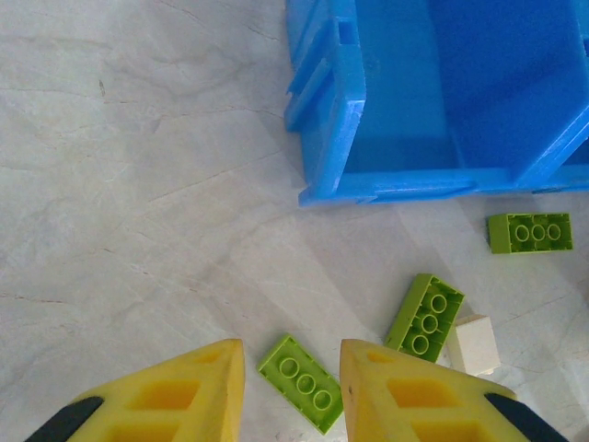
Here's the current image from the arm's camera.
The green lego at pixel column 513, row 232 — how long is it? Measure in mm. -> 67 mm.
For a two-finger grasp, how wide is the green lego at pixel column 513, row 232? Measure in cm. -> 3 cm.
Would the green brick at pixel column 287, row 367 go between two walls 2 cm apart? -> Nope.
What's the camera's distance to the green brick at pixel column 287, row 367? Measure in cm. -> 24 cm.
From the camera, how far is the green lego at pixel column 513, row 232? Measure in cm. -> 28 cm.
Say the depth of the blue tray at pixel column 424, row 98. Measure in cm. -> 30 cm.
